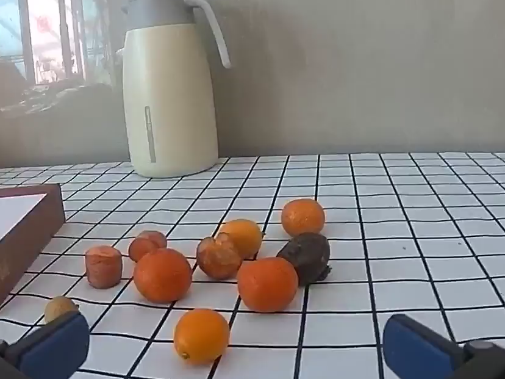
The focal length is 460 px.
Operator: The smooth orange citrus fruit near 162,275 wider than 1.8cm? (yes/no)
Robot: yes
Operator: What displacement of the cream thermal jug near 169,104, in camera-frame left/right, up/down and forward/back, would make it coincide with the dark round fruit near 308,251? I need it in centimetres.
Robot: right 14.5cm / down 17.3cm / back 28.4cm
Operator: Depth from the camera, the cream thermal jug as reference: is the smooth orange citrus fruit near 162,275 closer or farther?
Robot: closer
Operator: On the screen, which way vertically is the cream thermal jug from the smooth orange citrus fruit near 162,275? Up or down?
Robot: up
